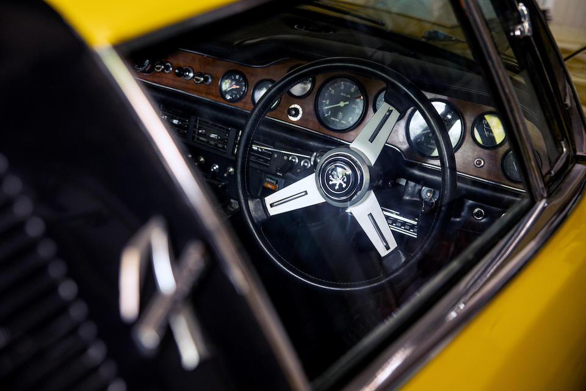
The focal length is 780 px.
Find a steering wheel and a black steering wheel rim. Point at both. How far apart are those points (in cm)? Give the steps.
Steering wheel: at (345, 167), depth ≈ 129.9 cm
Black steering wheel rim: at (398, 101), depth ≈ 132.7 cm
Gap in the image plane ≈ 14.6 cm
Depth gap = 132.7 - 129.9 = 2.8 cm
Distance = √(gap in the image plane² + depth gap²) = √(14.6² + 2.8²) = 14.9 cm
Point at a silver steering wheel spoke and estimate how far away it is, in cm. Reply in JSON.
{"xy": [374, 223], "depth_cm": 131.8}
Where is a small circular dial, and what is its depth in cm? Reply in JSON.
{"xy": [425, 134], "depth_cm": 139.5}
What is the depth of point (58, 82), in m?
0.762
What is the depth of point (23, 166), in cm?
75.4
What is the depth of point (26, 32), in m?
0.754
